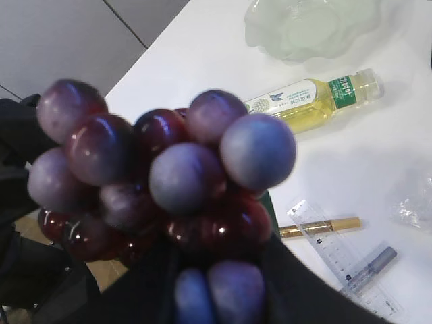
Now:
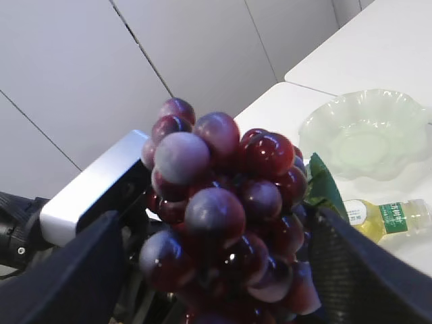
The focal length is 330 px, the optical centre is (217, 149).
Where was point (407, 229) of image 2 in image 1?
[356, 101]
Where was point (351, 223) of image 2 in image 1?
[301, 103]
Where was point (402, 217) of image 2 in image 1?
[351, 89]
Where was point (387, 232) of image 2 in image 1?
[337, 107]
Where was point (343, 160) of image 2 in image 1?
[293, 43]
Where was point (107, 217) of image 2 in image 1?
on the gripper
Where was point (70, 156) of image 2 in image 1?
[6, 87]
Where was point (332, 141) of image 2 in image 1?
[281, 25]
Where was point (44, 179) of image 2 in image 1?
out of view
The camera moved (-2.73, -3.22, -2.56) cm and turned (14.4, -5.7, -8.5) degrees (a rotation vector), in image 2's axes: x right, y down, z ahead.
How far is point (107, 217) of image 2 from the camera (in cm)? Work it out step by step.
In image 1: it moves with the camera, so can't triangulate
Depth by eye ≈ 10.9 cm
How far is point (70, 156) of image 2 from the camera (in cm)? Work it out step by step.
In image 1: (6, 87)
Lens distortion: small
Corrected for the turn = (6, 87) rotated by (-14.4, 5.7, 8.5) degrees = (59, 146)
Parallax in x = 59 - 70 = -11 px
Pixels from centre = 59 - 217 = -158 px
Depth = (focal length · move right - pixels from centre · move ahead) / parallax = (330 · (-2.73) - (-158) · (-2.56)) / (-11) = (-900.9 - 404.48) / (-11) = -1305.38 / (-11) = 118.7 cm
